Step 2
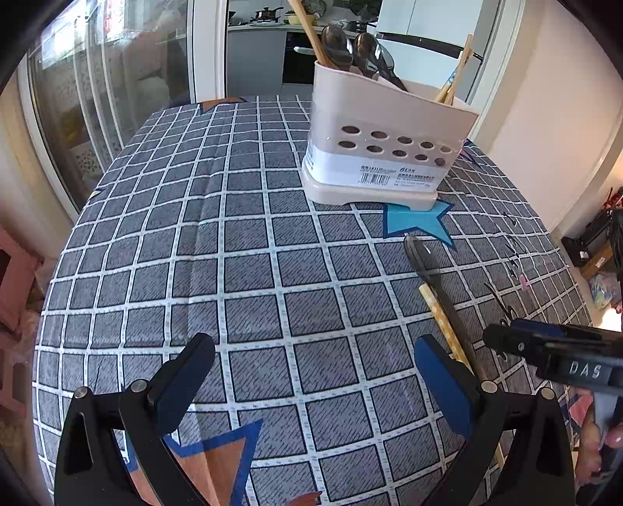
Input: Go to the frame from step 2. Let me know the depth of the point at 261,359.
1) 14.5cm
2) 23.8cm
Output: 1
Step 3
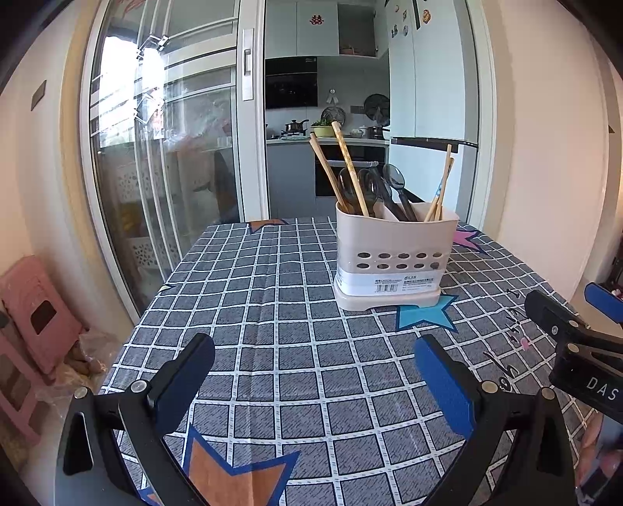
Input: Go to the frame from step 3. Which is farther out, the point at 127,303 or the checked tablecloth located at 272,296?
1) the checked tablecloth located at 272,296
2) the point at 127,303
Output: 2
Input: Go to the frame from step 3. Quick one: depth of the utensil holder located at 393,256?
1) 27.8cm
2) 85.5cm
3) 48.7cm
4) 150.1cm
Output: 1
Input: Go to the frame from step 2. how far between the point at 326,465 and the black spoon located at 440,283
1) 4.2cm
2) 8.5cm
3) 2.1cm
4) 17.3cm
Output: 4
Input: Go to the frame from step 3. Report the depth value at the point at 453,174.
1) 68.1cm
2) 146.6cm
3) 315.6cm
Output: 1
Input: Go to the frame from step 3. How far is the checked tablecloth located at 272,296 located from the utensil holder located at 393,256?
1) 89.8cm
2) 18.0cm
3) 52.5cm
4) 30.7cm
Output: 2
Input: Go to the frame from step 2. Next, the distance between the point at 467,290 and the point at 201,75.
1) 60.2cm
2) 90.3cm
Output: 1
